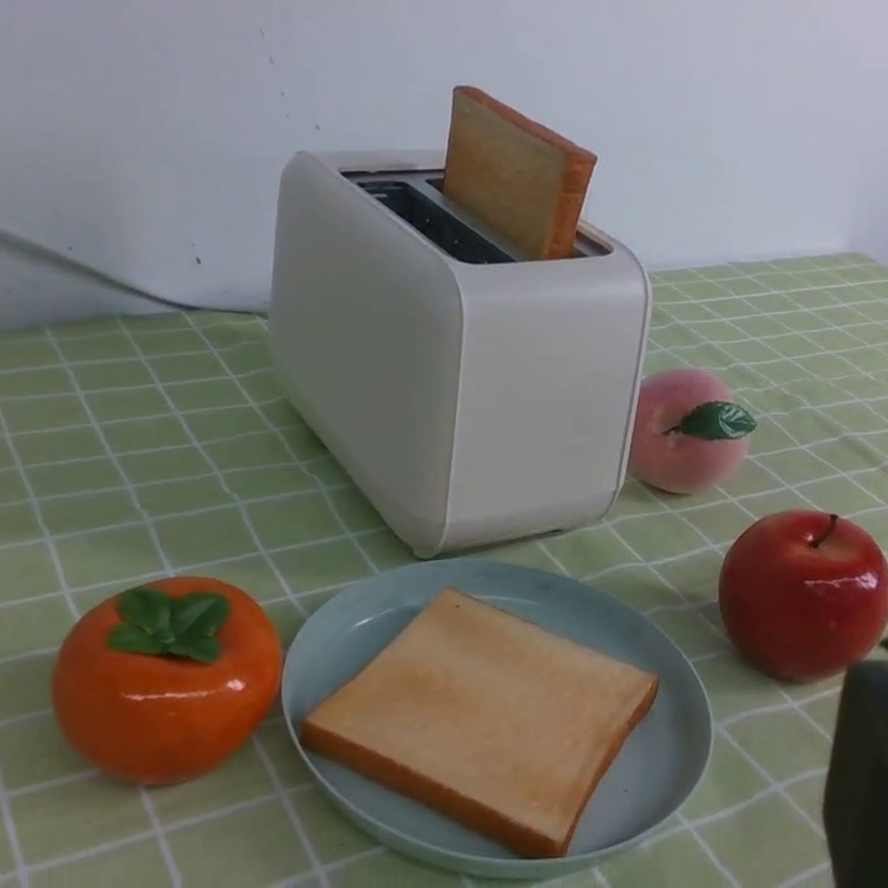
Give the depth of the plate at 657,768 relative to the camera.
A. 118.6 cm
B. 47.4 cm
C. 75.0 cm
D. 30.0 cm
B. 47.4 cm
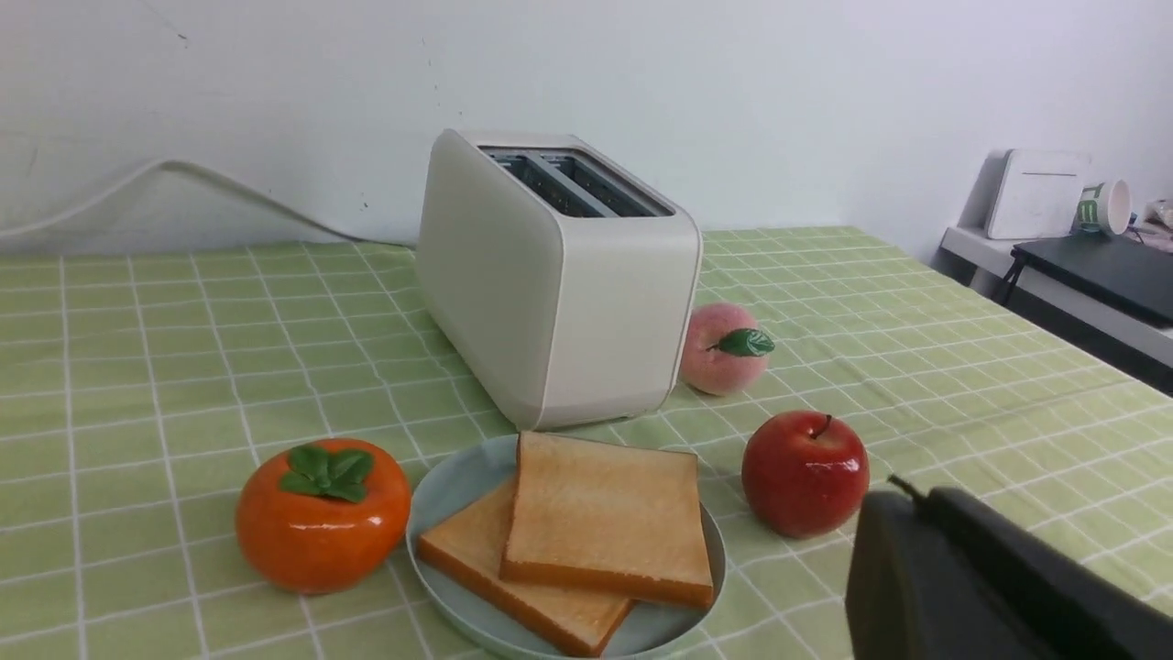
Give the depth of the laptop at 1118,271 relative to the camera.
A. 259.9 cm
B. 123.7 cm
B. 123.7 cm
